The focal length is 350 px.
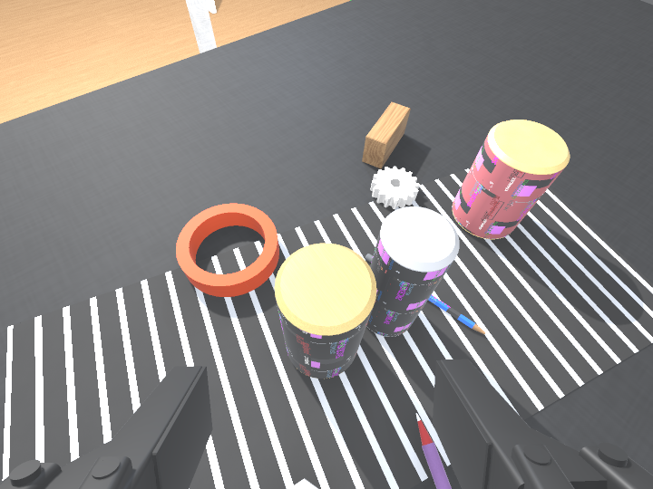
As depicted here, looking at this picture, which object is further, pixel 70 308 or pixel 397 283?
pixel 70 308

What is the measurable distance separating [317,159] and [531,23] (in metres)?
0.58

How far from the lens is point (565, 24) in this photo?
69.1cm

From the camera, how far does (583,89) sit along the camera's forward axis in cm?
56.8

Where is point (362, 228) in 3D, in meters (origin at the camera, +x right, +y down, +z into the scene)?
(0.041, -0.018, 0.397)

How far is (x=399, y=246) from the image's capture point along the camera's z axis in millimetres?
224

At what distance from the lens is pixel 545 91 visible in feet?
1.84

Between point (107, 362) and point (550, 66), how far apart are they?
2.541ft

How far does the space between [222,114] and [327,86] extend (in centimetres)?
17.1

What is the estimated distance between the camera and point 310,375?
0.30 metres

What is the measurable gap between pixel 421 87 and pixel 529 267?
13.29 inches

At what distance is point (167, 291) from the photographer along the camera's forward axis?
34.7 cm

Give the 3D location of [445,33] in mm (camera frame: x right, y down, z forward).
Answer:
(226, -401, 657)

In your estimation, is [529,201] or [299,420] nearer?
[299,420]

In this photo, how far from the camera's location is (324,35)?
637mm

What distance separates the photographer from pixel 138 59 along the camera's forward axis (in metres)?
2.19

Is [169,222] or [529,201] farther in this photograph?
[169,222]
